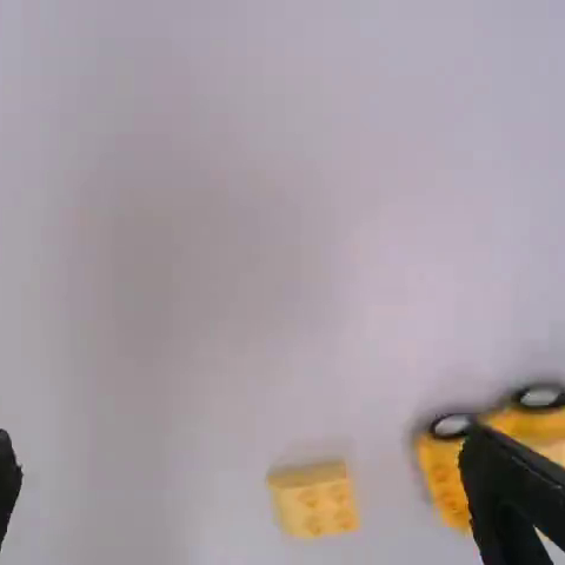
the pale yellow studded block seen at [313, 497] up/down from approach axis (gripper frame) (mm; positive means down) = 151
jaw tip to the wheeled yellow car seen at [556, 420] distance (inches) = 8.7
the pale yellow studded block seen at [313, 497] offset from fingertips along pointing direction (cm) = 11.2
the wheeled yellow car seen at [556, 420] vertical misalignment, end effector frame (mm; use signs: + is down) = 95
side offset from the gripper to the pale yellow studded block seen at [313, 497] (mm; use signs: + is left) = -42
